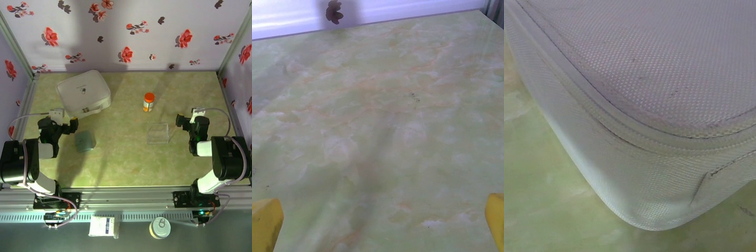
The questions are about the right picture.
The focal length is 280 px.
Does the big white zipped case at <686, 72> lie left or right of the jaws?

For the big white zipped case at <686, 72>, it's right.

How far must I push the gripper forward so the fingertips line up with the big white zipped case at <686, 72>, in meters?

The big white zipped case at <686, 72>: 0.039 m.

